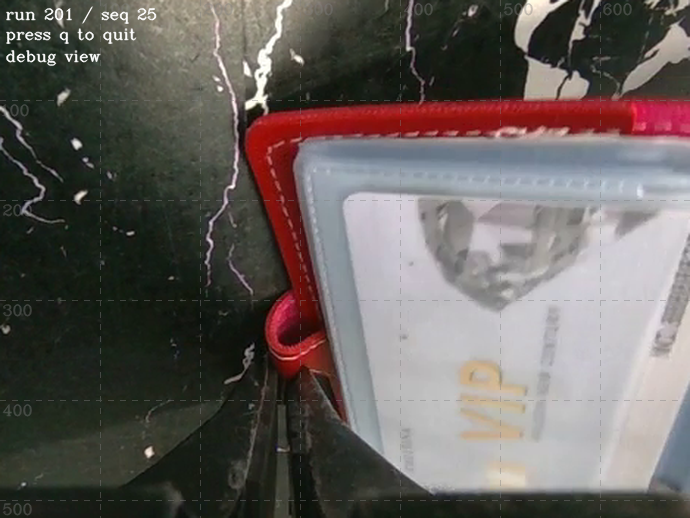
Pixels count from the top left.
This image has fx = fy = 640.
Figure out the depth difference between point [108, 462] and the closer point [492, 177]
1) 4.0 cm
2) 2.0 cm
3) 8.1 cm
1
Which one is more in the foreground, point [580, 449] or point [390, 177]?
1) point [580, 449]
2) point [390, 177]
2
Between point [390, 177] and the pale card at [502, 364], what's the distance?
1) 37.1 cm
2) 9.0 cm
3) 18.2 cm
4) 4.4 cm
4
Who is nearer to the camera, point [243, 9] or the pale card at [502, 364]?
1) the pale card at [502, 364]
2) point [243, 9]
2
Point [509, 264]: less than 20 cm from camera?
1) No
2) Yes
2
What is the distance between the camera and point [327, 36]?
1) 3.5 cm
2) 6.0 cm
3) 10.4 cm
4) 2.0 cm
3
